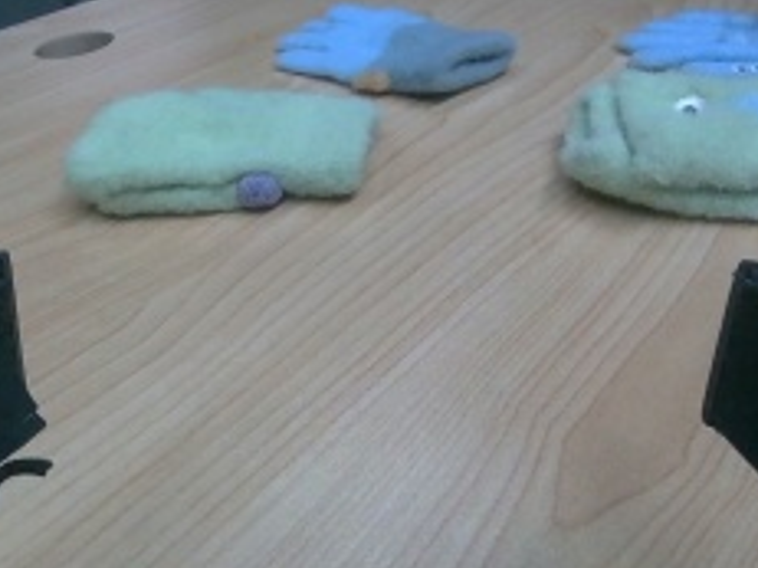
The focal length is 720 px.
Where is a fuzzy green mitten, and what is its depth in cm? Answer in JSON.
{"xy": [185, 152], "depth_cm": 26.0}
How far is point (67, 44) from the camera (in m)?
0.448
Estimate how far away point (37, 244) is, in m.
0.254
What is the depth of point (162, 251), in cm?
24.1
